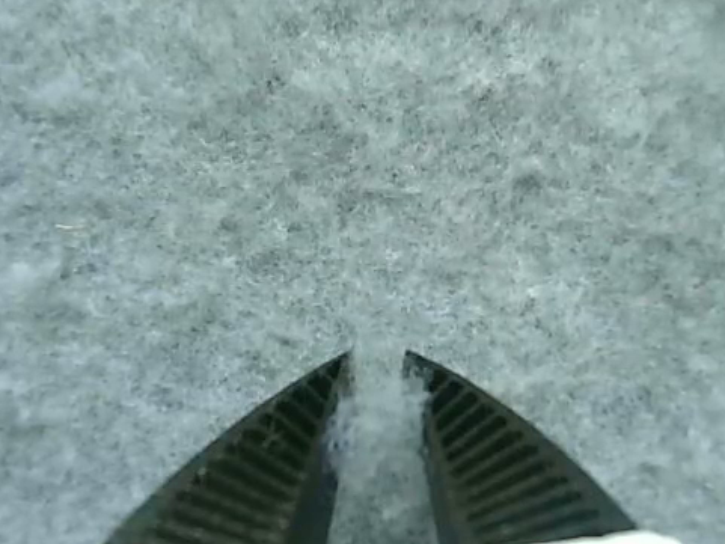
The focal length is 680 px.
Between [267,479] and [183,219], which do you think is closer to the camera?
[267,479]

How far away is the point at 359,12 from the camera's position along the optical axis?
0.444 feet

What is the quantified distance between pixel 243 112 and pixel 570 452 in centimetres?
9.1

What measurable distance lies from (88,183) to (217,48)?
38mm

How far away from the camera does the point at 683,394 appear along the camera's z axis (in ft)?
0.400

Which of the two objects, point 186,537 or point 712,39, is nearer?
point 186,537

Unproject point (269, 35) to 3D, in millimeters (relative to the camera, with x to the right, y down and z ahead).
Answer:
(-19, -47, 138)

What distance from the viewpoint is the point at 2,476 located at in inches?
5.51

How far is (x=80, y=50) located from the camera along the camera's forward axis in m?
0.143

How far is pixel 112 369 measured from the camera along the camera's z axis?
13.8cm

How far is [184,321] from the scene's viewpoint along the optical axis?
0.448ft

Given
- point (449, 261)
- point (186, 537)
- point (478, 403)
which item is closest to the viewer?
point (186, 537)

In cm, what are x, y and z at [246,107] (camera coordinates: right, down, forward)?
(-2.3, -3.3, 13.8)

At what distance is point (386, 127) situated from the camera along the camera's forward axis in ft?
0.437

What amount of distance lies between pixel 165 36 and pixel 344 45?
37mm

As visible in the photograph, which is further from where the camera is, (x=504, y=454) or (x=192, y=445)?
(x=192, y=445)

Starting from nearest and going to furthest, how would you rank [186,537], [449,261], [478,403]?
[186,537]
[478,403]
[449,261]

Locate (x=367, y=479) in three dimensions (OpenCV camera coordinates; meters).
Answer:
(0.001, 0.040, 0.129)

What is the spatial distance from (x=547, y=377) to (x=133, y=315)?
82mm

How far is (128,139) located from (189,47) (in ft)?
0.073

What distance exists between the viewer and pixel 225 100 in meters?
0.138

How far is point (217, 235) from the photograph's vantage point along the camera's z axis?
0.449 ft

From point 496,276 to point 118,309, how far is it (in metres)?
0.075
